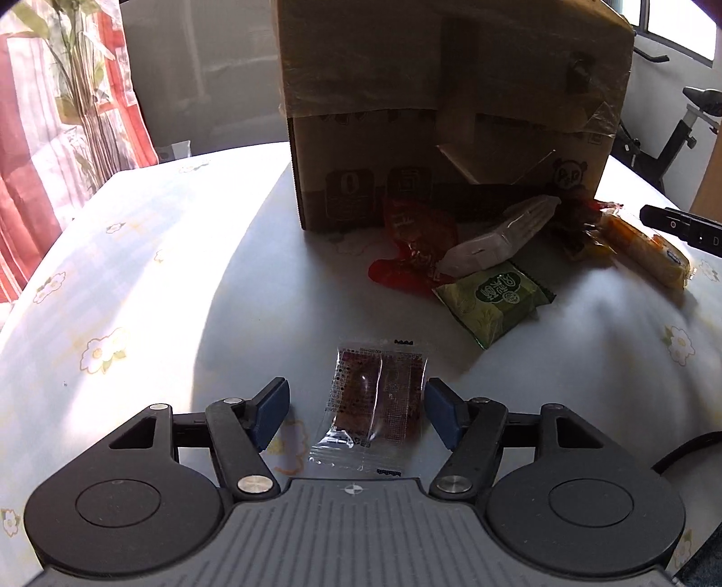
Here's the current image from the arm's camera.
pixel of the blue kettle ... not in this picture
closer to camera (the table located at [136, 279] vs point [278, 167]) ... the table located at [136, 279]
